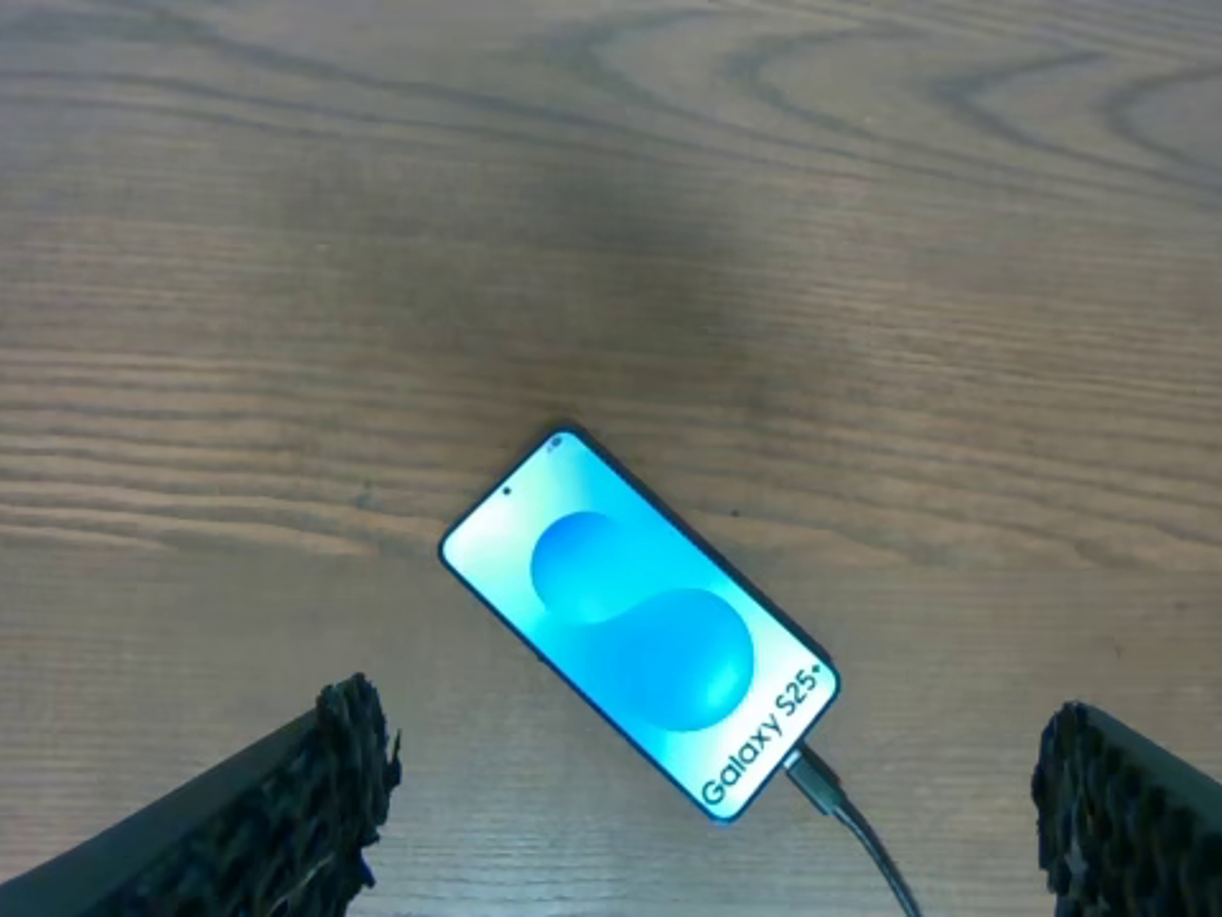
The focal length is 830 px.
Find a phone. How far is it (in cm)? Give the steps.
Pixel: (683, 653)
Edge pixels: (499, 484), (787, 754)
Span in pixels = sqrt((787 - 499)**2 + (754 - 484)**2) = 395 px
Physical span ~ 15.5 cm
Distance = focal length * physical span / span in pixels = 830 * 15.5 / 395 = 32.6 cm
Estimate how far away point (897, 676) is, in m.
0.342
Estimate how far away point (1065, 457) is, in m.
0.382
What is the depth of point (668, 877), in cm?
30.9
